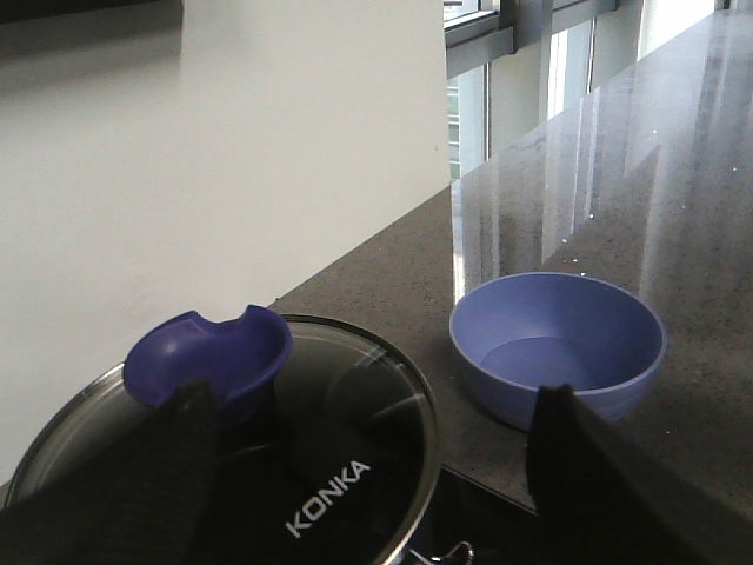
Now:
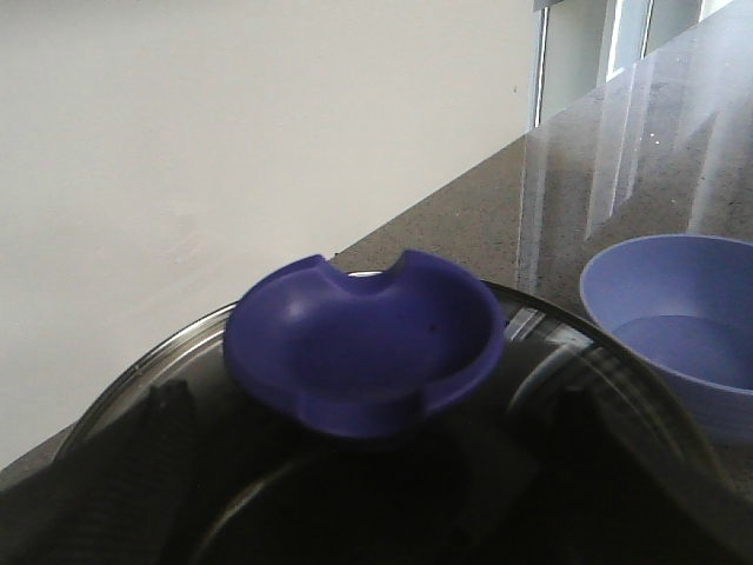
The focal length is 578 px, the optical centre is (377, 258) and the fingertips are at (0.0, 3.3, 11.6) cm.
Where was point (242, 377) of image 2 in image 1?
[133, 391]
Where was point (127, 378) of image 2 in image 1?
[77, 400]
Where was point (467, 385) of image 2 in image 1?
[252, 383]
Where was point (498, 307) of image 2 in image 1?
[289, 338]
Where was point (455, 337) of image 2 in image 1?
[266, 357]
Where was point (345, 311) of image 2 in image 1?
[207, 346]
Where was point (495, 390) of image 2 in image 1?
[313, 390]
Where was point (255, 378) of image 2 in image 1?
[140, 390]
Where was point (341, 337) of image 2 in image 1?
[202, 362]
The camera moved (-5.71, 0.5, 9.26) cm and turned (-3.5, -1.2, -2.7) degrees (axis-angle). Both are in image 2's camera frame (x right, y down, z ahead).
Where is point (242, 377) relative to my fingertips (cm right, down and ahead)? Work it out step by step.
Match in image 1: (133, 391)
Lens distortion: small
Corrected for the turn = (133, 391) rotated by (3.5, 1.2, 2.7) degrees = (145, 342)
Shift in x = 145 − 242 = -97 px
Pixels from centre = 145 − 377 = -232 px
Depth = (focal length × move right − pixels from centre × move ahead) / shift = (578 × (-5.71) − (-232) × 9.26) / (-97) = (-3300.38 − (-2148.32)) / (-97) = -1152.06 / (-97) = 11.9 cm
Right of the camera = (x − centre x) × depth / focal length = (242 − 377) × 11.9 / 578 = -2.8 cm
Down from the camera = (y − centre y) × depth / focal length = (377 − 258) × 11.9 / 578 = 2.5 cm
From the fingertips = (right, down, depth) − fingertips = (-2.8, 2.5, 11.9) − (0.0, 3.3, 11.6) = (-2.8, -0.8, 0.3) cm
Would the fingertips close on that exact spot? maybe
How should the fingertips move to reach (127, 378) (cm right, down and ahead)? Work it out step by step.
Match in image 1: (77, 400)
Lens distortion: small, but there's too little parallax to triangulate reliably
Estimated depth ≈ 18.0 cm
Right of the camera = (x − centre x) × depth / focal length = (127 − 377) × 18.0 / 578 = -7.8 cm
Down from the camera = (y − centre y) × depth / focal length = (378 − 258) × 18.0 / 578 = 3.7 cm
From the fingertips = (right, down, depth) − fingertips = (-7.8, 3.7, 18.0) − (0.0, 3.3, 11.6) = (-7.8, 0.4, 6.4) cm
Would the fingertips close on that exact spot? no
